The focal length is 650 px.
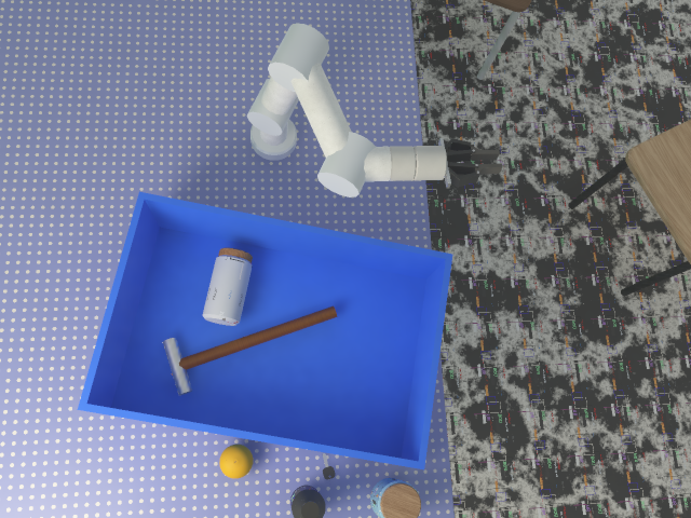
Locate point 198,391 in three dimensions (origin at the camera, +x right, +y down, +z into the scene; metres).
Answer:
(-0.290, 0.261, 1.296)

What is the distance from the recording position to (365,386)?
1331mm

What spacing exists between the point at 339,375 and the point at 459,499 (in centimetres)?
108.0

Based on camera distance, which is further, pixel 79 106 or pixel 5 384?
pixel 79 106

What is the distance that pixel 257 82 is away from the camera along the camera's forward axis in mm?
1491

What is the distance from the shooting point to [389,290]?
139.0 cm

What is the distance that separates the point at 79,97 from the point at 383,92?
2.214 ft

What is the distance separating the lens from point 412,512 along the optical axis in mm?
1160

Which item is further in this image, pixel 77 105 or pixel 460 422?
pixel 460 422

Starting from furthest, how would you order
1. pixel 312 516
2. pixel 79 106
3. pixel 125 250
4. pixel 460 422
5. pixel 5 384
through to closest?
1. pixel 460 422
2. pixel 79 106
3. pixel 5 384
4. pixel 125 250
5. pixel 312 516

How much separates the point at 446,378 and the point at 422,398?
109.3cm

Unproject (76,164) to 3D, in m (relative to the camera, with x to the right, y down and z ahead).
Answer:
(-0.570, -0.200, 1.396)

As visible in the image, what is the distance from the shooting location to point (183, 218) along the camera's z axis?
1289 millimetres

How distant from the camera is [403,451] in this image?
1.292 meters

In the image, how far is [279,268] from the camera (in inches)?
54.26

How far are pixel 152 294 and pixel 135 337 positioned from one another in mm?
92

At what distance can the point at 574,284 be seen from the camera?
2.410 metres
